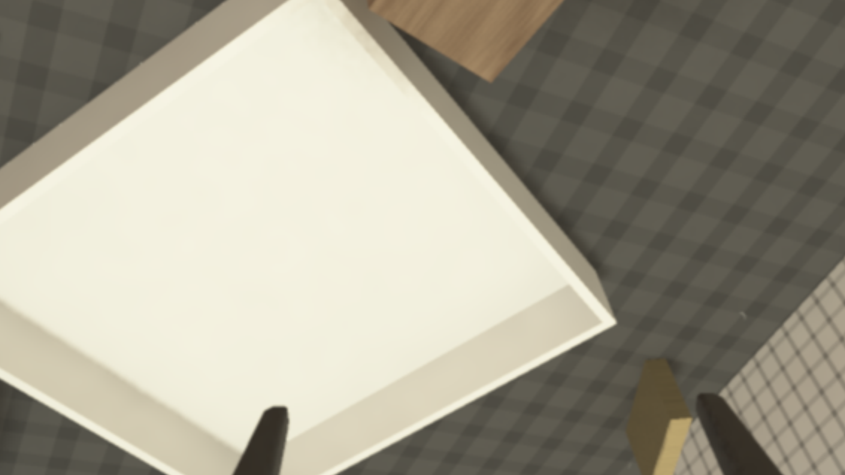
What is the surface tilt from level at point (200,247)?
approx. 0 deg
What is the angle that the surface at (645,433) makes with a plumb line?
approx. 0 deg
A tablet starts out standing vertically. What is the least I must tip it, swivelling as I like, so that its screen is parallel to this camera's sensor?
approx. 47 deg
